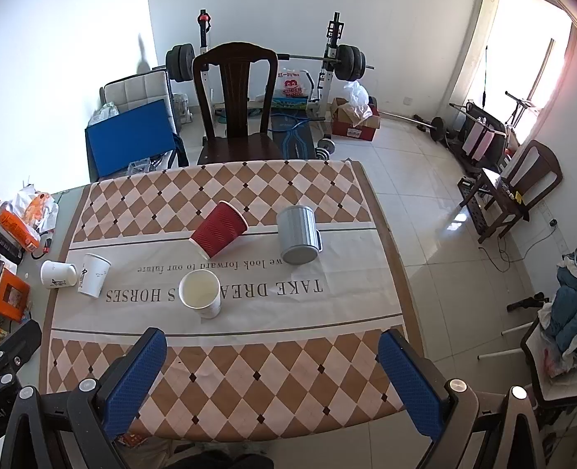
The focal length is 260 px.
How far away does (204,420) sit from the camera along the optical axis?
360 millimetres

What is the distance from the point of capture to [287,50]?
6.434 feet

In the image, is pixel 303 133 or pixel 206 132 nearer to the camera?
pixel 206 132

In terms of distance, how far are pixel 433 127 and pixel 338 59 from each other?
149.0 centimetres

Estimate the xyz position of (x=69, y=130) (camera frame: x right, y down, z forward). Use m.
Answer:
(-1.005, -0.527, 0.789)

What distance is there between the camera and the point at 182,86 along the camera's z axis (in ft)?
6.679

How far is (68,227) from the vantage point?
0.568m

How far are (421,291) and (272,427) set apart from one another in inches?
52.69

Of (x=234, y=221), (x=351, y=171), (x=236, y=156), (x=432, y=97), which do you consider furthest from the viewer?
(x=432, y=97)

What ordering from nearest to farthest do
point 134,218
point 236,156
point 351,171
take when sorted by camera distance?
point 134,218, point 351,171, point 236,156

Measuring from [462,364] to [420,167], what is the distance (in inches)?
68.46

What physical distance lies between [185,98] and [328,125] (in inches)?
55.54

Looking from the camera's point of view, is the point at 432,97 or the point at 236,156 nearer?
the point at 236,156

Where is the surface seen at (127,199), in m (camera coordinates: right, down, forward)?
(-0.470, -0.113, 0.640)

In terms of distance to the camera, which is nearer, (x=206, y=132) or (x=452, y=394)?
(x=452, y=394)

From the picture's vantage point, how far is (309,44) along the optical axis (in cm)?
191.5

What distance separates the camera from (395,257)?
610 millimetres

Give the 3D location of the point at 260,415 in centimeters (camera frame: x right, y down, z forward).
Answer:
(-4.7, 33.0, 38.1)

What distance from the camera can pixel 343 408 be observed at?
39.9 centimetres

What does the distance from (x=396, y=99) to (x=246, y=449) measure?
3.326m

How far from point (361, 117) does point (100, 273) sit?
2.170 metres

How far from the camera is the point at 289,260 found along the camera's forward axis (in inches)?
21.54

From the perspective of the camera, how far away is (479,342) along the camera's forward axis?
1.221 meters
